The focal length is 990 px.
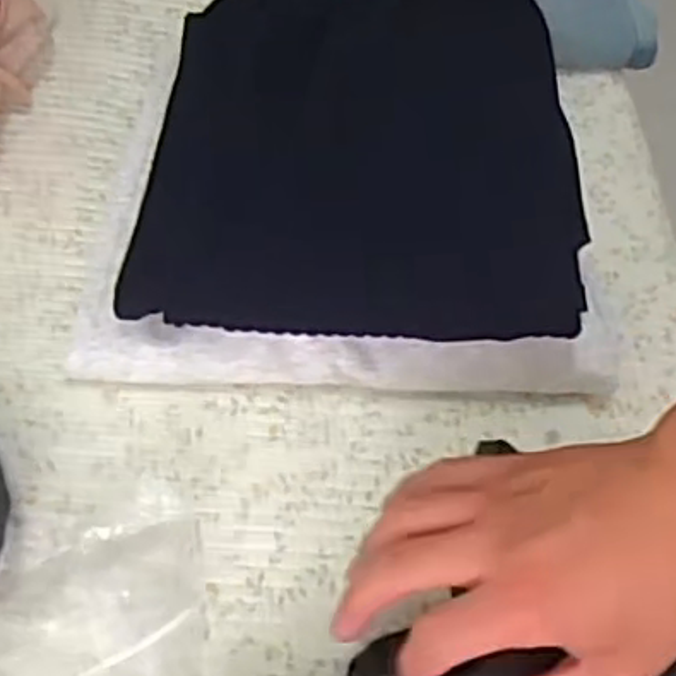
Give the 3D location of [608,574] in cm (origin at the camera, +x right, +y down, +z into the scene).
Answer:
(10.1, 8.8, 39.2)

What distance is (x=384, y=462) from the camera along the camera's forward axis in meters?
0.575

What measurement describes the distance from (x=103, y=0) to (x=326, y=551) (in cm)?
47.0

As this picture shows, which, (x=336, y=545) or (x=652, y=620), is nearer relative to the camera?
(x=652, y=620)

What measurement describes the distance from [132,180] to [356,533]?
0.251 m

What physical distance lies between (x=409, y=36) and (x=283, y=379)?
0.246 meters

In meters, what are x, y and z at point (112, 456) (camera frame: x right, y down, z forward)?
(-0.127, 0.065, 0.559)

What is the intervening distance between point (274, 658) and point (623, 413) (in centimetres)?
24.7

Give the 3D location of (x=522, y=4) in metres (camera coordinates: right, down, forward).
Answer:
(0.125, -0.225, 0.654)

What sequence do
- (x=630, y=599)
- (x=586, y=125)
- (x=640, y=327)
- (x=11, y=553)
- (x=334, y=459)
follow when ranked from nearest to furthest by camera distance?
(x=630, y=599)
(x=11, y=553)
(x=334, y=459)
(x=640, y=327)
(x=586, y=125)

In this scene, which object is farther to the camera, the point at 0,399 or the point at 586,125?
the point at 586,125

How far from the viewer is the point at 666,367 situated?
63.4 cm

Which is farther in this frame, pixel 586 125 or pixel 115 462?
pixel 586 125

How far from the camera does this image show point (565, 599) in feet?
1.296

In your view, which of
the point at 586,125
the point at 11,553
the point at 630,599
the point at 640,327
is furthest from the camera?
the point at 586,125

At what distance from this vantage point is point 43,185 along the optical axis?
655 mm

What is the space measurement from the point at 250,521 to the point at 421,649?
157 millimetres

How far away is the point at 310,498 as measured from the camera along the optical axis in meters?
0.559

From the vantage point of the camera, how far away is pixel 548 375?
585 mm

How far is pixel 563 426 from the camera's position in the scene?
1.960 ft

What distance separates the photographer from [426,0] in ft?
2.180

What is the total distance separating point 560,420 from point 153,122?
31.1 centimetres

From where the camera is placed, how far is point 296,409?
59.1cm
